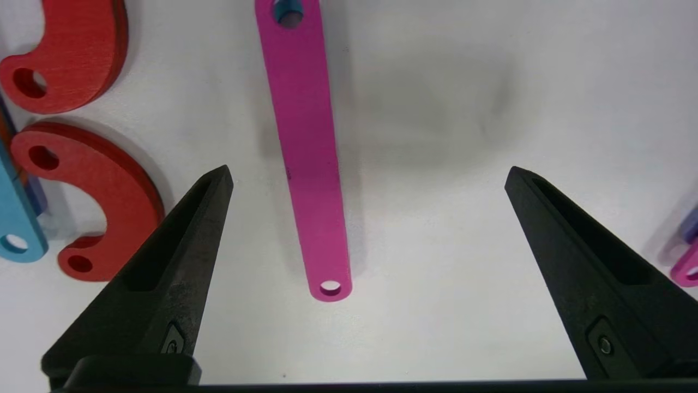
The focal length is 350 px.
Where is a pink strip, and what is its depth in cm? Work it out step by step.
Position in the image: (305, 152)
Endpoints: (282, 153), (335, 143)
Apparent size = √((335 - 282)² + (153 - 143)²) = 54 px
True size ≈ 2.0 cm
Depth = focal length × true size / apparent size = 350 × 2.0 / 54 = 13.0 cm
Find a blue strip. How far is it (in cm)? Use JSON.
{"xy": [16, 218], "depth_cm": 13.5}
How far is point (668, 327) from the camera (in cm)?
6.5
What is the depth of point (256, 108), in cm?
13.0
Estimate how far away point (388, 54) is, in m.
0.122
